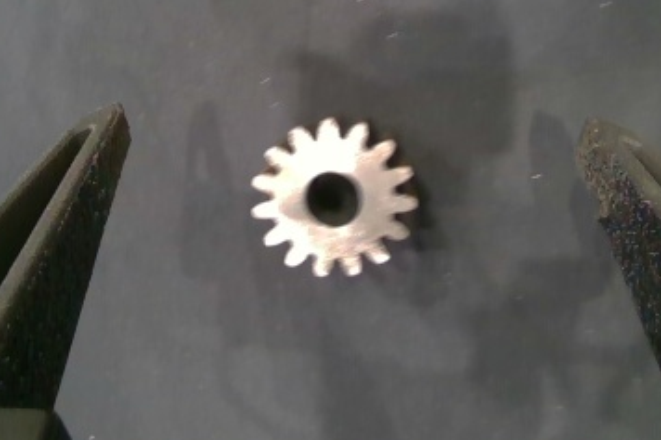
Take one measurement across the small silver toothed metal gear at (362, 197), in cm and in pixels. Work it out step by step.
True size ≈ 3.8 cm
Edges: (272, 197), (414, 197)
Size in the image = 414 − 272 = 142 px
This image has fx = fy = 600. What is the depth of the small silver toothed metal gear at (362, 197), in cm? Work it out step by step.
Distance from the camera = focal length × true size ÷ size in the image = 600 × 3.8 ÷ 142 = 16.1 cm
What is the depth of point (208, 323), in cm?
19.2
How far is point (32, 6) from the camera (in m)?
0.18
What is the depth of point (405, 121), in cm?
17.5
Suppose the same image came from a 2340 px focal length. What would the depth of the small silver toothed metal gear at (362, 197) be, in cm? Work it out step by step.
Distance from the camera = focal length × true size ÷ size in the image = 2340 × 3.8 ÷ 142 = 62.6 cm
